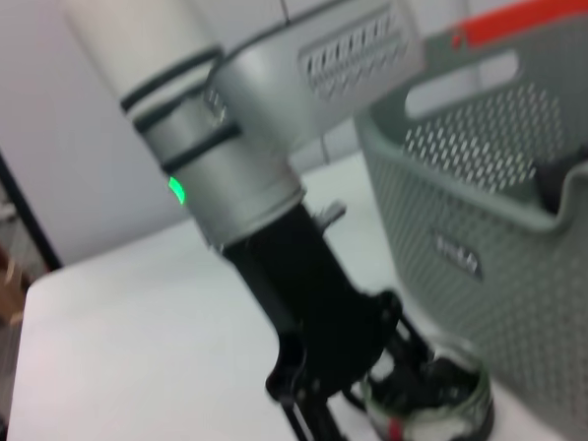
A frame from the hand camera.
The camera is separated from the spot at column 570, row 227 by 250 mm.
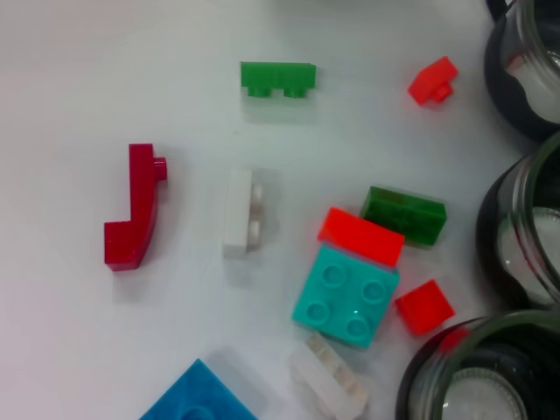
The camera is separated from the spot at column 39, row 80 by 226 mm.
